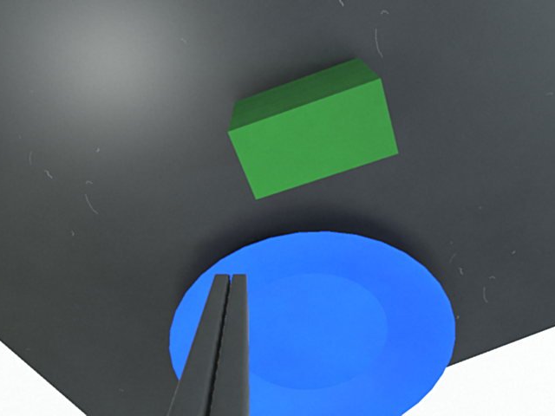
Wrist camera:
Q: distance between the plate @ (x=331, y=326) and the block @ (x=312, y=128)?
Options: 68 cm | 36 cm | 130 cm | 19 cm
19 cm

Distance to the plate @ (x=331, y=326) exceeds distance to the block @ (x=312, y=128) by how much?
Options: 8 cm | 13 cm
13 cm

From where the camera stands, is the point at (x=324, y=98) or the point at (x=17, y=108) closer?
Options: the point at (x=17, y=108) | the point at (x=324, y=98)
the point at (x=324, y=98)

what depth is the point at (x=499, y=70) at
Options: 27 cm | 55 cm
27 cm

